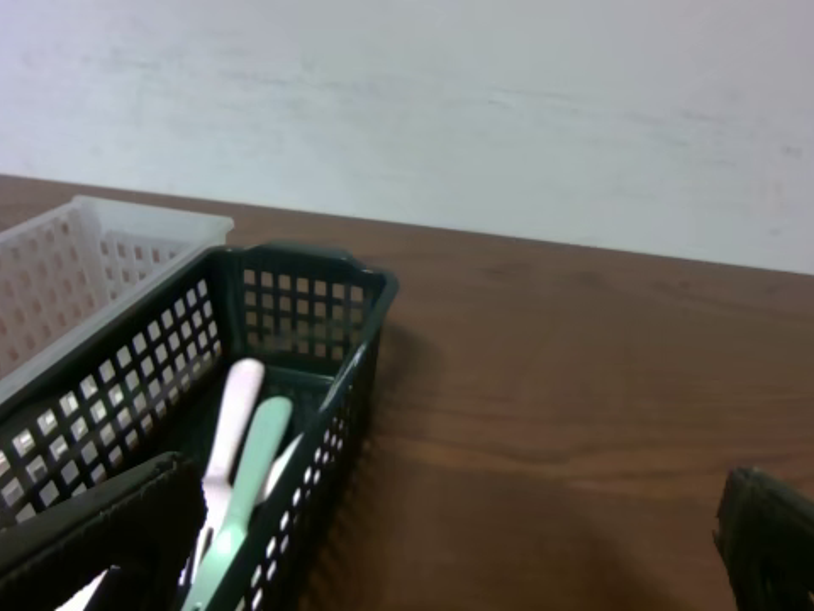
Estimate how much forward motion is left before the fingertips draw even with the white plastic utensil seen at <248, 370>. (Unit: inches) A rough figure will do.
10 in.
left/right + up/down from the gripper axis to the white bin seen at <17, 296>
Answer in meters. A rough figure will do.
Left 0.29 m and down 0.07 m.
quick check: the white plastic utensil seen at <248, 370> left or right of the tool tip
Left.
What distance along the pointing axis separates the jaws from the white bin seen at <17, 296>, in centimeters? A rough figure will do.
25 cm.
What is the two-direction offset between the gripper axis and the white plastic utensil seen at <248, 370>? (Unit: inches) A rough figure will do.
Left 6 in and down 5 in.
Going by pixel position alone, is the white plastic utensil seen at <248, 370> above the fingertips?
Yes.
